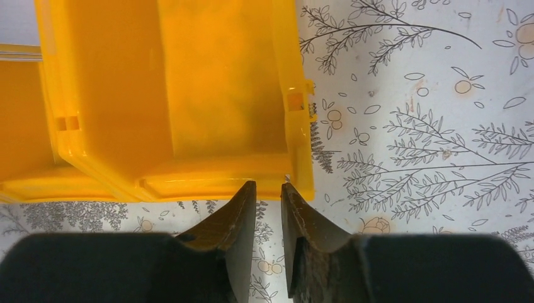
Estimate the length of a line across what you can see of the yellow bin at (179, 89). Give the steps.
True size: about 13.6 cm
Opposite edges: (51, 101), (306, 97)
Size in the image = sqrt((306 - 51)^2 + (101 - 97)^2) = 255 px
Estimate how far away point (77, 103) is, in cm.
14.6
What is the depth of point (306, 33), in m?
0.18
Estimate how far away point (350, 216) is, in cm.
19.0
